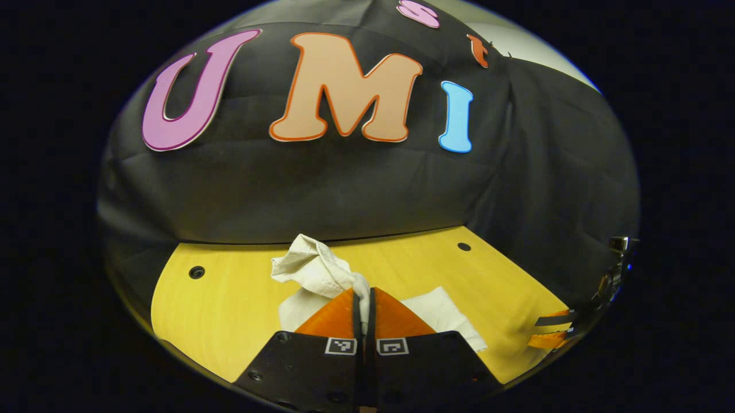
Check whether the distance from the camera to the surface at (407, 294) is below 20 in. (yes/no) Yes.
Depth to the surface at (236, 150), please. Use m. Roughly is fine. About 0.27 m.
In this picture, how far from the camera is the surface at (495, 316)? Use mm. About 288 mm.
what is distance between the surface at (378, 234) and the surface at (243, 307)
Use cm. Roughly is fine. About 42 cm.
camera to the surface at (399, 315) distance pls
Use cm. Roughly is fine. About 9 cm.
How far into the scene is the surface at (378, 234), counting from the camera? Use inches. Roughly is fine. About 21 in.
